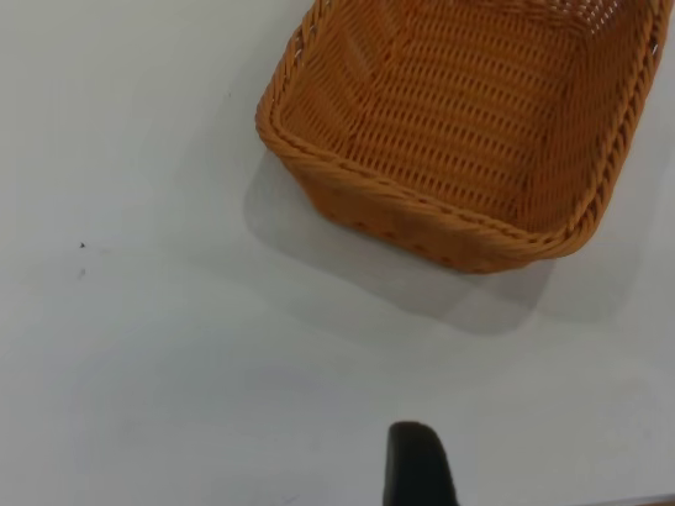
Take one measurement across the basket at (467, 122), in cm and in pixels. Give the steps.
True size ≈ 20.1 cm
Opposite edges: (260, 136), (632, 136)
Apparent size = 632 − 260 = 372 px
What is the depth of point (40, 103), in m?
0.56
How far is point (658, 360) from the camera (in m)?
0.47
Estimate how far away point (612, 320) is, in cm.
47.8
